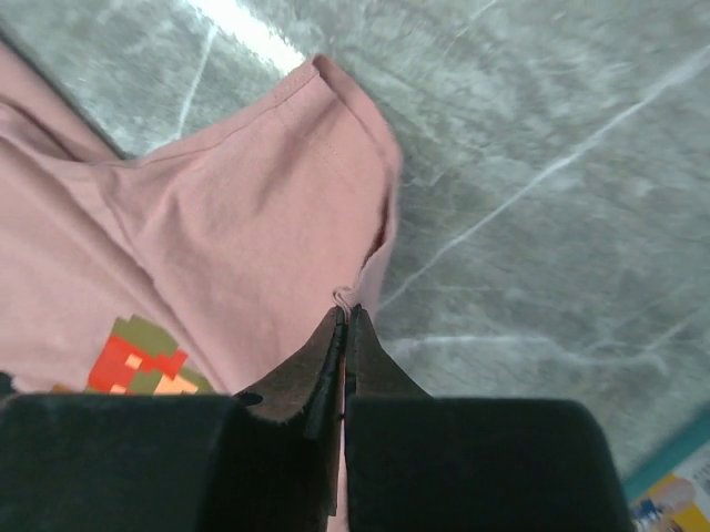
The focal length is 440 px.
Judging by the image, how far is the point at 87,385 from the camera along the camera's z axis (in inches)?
9.60

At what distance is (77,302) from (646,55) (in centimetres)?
30.0

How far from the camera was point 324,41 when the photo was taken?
0.625ft

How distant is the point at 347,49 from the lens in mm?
191

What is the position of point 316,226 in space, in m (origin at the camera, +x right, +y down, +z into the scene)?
(-0.022, -0.018, 0.209)

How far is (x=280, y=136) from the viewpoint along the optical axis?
0.19 meters

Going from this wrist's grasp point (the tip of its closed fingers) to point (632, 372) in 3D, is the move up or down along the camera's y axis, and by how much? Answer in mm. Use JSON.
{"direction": "down", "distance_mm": 43}

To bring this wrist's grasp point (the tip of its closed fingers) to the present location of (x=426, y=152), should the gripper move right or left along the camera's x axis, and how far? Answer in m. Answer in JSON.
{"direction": "right", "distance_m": 0.035}

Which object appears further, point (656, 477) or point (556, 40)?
point (656, 477)

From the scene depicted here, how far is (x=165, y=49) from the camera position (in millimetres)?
192

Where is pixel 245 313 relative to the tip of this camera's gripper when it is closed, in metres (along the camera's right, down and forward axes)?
(-0.054, 0.006, 0.071)

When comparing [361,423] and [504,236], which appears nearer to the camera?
[361,423]

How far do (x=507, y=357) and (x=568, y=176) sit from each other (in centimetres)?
10.0

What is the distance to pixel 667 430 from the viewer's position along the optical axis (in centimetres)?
25.5

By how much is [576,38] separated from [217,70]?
15.9 centimetres

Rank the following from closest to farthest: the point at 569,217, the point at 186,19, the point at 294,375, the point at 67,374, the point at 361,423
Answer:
the point at 361,423 < the point at 294,375 < the point at 186,19 < the point at 569,217 < the point at 67,374

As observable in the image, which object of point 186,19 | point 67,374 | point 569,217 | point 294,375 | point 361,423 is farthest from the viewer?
point 67,374

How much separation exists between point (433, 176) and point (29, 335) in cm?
22.8

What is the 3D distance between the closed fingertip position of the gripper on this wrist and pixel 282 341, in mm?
87

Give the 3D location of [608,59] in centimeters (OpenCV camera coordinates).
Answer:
(10.8, -9.1, 19.1)

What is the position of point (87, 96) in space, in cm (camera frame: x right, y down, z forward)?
(-12.7, -7.6, 19.8)

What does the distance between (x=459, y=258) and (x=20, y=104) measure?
0.21 m

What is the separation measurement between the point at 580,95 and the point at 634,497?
0.22 meters

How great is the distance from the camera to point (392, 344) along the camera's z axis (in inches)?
9.33

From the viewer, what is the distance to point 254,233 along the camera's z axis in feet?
0.69

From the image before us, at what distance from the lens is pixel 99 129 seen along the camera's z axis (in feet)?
0.66
